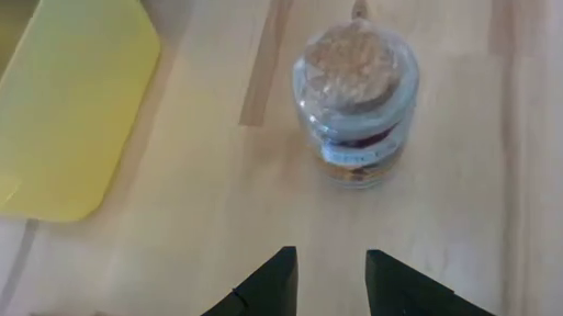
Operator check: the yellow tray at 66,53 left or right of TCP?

left

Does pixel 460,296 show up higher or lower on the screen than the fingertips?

lower

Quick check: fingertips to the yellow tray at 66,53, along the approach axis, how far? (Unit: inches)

1.7 in

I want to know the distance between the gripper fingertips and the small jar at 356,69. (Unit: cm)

5.8 cm

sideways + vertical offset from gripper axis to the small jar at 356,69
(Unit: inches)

right by 0.2 in, then up by 2.2 in

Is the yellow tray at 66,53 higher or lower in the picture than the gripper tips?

higher

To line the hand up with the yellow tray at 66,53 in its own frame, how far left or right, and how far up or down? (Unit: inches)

left by 3.8 in, then up by 2.4 in

